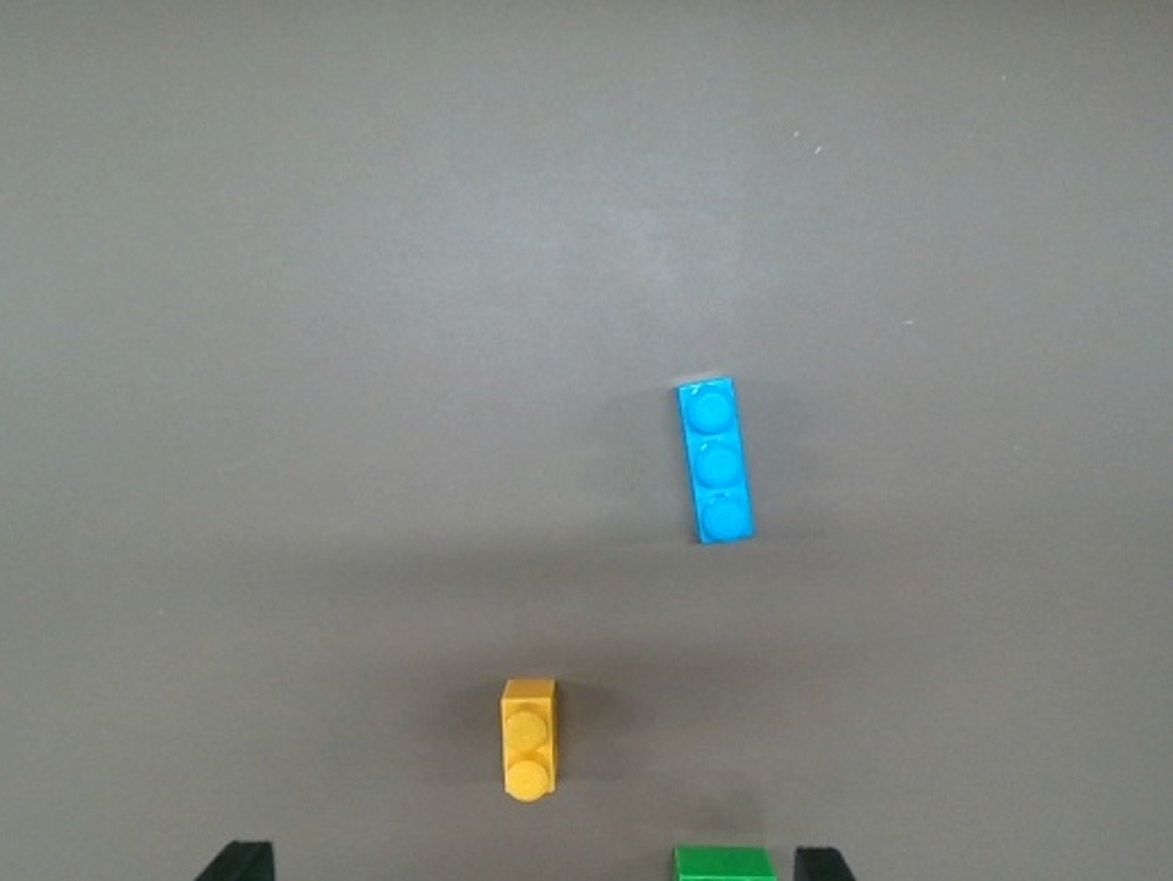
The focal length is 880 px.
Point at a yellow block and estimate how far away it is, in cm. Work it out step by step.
Position in the image: (528, 703)
Endpoints: (528, 680), (528, 800)
Size in the image = 800 − 680 = 120 px
Actual size ≈ 7.3 cm
Depth = focal length × actual size / size in the image = 880 × 7.3 / 120 = 53.5 cm
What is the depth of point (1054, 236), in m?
0.528
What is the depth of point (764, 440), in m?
0.549
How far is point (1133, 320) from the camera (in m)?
0.537
